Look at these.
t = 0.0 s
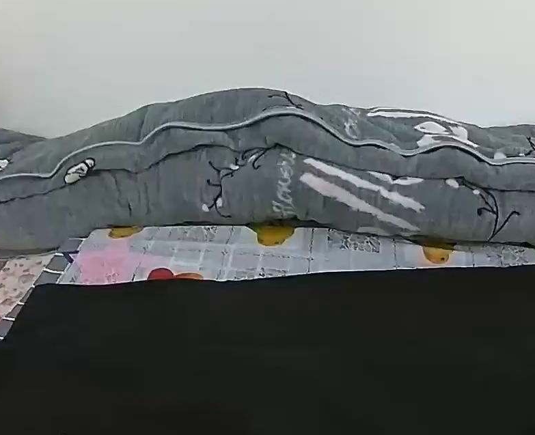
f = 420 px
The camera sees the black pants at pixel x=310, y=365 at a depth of 358 millimeters.
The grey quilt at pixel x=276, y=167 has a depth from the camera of 626 millimeters.
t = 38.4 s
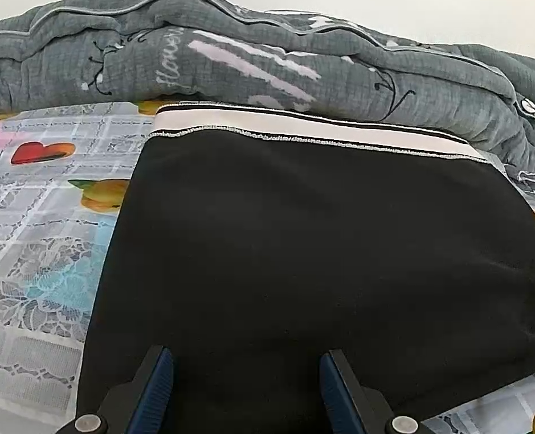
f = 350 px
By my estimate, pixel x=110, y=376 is 105 millimeters from the camera.
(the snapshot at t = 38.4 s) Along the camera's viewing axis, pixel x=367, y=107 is 478 millimeters out.
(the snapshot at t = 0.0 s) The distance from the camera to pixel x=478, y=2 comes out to 719 millimeters.
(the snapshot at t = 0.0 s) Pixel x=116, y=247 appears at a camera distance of 631 millimeters.
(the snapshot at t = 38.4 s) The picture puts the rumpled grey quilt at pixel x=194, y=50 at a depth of 419 millimeters.
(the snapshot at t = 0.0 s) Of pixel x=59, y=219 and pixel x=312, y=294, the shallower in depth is pixel x=312, y=294.
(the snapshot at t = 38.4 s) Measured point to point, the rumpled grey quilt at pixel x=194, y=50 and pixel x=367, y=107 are 251 millimeters apart.
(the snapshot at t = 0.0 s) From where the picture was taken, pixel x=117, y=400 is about 328 millimeters away.
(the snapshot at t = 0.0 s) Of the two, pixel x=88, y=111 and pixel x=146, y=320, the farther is pixel x=88, y=111.
